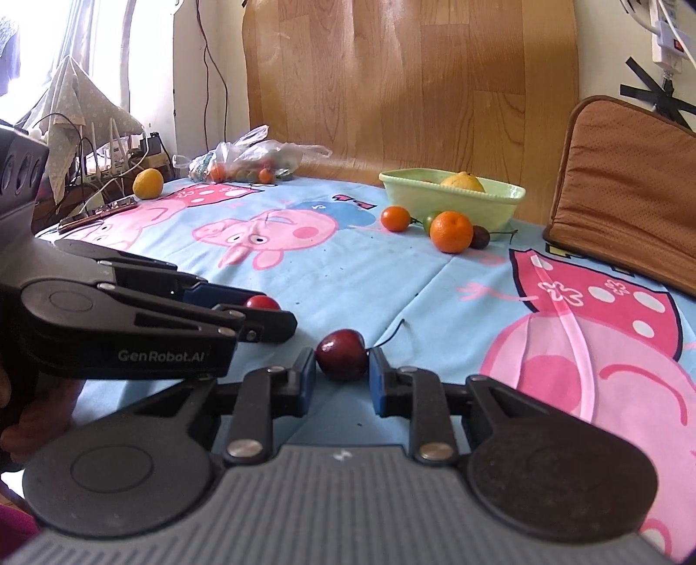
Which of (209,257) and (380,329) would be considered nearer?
(380,329)

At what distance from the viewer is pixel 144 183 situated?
50.6 cm

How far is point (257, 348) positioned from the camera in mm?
179

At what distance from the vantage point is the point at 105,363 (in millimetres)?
80

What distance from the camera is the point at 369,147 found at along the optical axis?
0.599m

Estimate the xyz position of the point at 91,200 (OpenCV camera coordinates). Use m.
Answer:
(-0.596, -0.190, 0.587)

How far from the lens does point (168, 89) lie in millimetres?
688

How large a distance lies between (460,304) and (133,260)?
21.1cm

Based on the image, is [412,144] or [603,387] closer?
[603,387]

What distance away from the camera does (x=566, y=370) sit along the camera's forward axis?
147 mm

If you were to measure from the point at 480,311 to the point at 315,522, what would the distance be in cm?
19.0

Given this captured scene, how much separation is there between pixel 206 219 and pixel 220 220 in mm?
22

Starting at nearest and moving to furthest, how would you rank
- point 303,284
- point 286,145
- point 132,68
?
point 303,284 < point 286,145 < point 132,68

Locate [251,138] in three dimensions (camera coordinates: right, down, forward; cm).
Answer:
(-18.6, -29.5, 61.0)

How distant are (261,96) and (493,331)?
77.6 cm

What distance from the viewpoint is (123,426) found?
54 millimetres

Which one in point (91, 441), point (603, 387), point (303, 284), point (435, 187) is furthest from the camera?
point (435, 187)

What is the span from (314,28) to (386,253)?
574 mm

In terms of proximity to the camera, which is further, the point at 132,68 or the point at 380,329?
the point at 132,68

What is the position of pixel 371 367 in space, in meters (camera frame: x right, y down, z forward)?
(0.012, 0.034, 0.122)

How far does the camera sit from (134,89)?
2.664 feet

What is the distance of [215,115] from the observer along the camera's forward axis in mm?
797

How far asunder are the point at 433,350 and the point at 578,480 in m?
0.135
